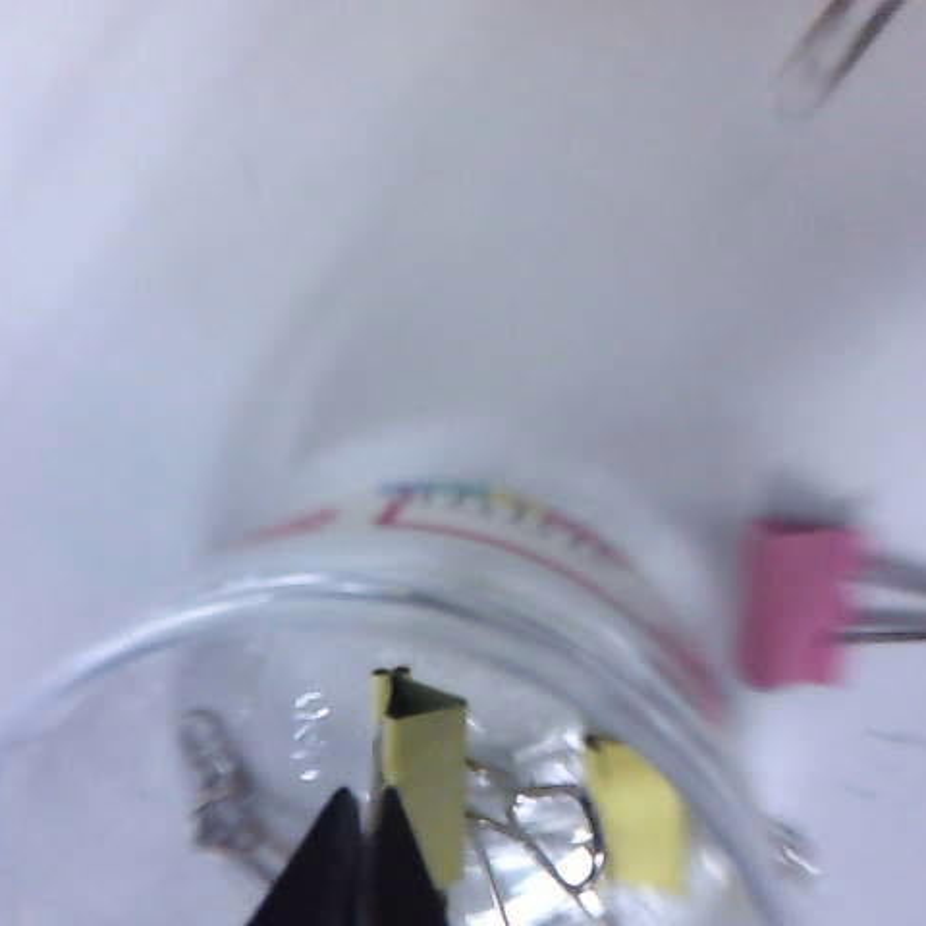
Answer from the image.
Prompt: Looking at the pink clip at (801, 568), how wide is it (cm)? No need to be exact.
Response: Around 2 centimetres.

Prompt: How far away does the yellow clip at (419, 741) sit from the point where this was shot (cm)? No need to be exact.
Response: Around 12 centimetres.

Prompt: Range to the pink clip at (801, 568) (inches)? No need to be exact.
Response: Around 5 inches.

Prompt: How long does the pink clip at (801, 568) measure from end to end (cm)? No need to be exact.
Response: Around 3 centimetres.

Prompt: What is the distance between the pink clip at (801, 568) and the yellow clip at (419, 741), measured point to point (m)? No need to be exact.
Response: Around 0.06 metres.

